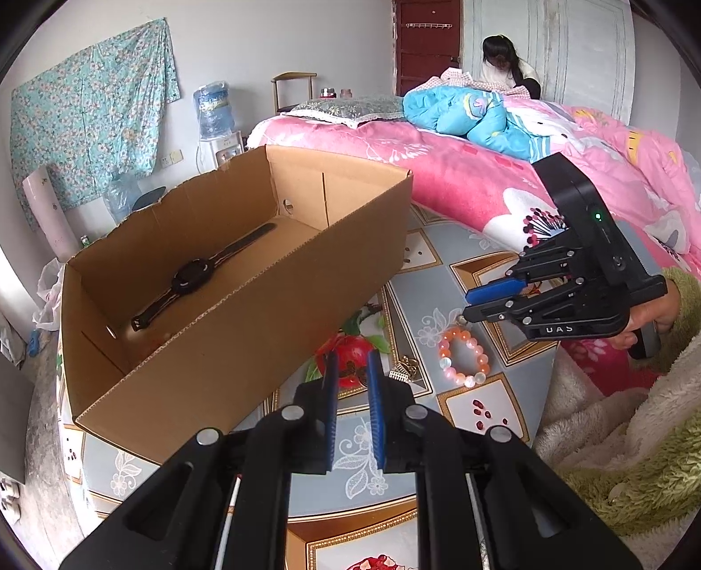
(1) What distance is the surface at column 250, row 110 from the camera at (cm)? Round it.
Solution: ~172 cm
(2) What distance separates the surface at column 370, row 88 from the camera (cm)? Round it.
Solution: ~233 cm
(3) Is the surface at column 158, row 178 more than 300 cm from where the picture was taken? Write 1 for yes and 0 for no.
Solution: 0
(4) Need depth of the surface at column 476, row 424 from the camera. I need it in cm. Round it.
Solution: ~17 cm
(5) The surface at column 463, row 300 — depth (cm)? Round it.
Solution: ~26 cm
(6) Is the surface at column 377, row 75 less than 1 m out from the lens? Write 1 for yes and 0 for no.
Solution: 0
